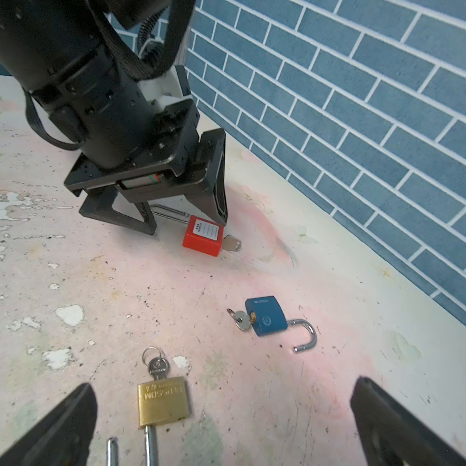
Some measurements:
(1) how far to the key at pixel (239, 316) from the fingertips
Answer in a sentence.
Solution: The straight-line distance between the gripper tips and the key at pixel (239, 316) is 17.7 centimetres.
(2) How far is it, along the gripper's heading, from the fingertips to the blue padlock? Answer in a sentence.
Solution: Counting only the direction the gripper points, the blue padlock is ahead of the jaw tips by 14.7 centimetres.
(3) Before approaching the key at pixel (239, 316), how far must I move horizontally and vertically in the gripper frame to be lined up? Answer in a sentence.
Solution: Aligning the claw with the key at pixel (239, 316) in gripper coordinates takes 2.1 centimetres to the right and 9.6 centimetres down.
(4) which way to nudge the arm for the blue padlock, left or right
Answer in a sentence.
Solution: The side of the gripper that the blue padlock is on is the right.
